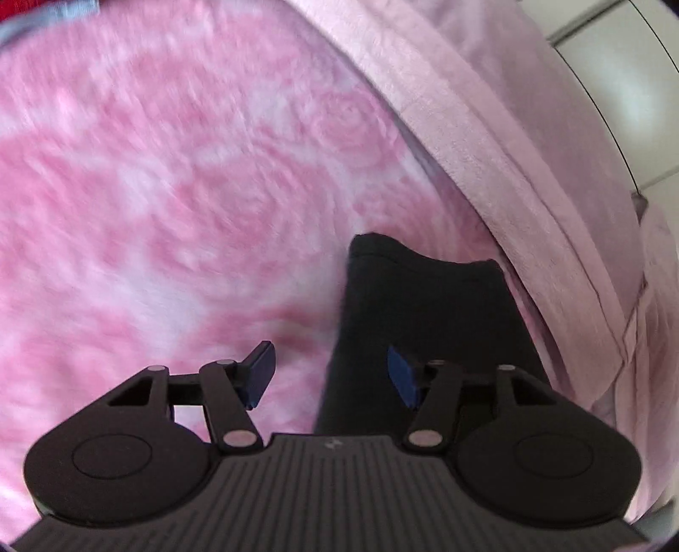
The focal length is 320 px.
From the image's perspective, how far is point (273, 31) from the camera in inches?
8.49

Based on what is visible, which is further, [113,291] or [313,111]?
[313,111]

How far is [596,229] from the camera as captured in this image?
22.6 cm

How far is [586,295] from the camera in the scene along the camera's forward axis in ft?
0.844

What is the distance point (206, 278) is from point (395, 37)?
10.23 inches

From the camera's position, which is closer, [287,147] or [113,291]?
[113,291]

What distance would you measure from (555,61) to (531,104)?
94 millimetres

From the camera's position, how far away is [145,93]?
5.66 inches

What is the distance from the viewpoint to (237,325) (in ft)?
0.460

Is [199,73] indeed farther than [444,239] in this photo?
No

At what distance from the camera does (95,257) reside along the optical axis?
11.2 centimetres

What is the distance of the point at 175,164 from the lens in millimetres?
145

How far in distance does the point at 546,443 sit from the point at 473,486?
0.87 inches

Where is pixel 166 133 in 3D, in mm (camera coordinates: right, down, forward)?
(-92, -76, 146)

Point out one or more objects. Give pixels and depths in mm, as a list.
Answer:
- pink rose-patterned blanket [148,212]: 131 mm

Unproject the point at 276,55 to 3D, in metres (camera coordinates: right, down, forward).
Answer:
(-0.045, -0.173, 0.208)

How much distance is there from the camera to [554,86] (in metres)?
0.211

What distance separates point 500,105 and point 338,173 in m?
0.164
